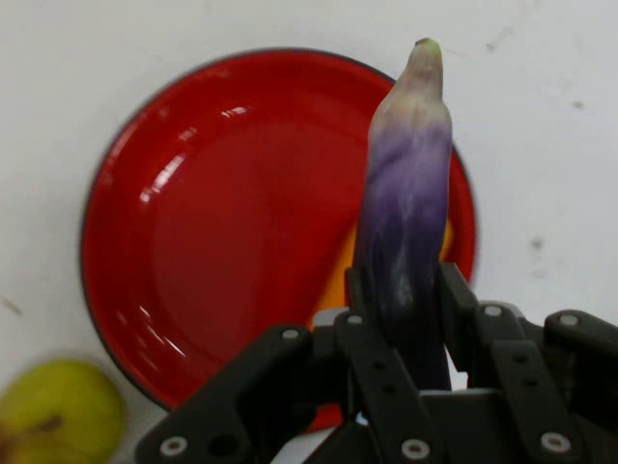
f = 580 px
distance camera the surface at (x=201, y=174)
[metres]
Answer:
0.39 meters
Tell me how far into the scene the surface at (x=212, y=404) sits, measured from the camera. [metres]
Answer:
0.12 meters
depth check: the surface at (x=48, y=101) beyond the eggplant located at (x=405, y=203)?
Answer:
Yes
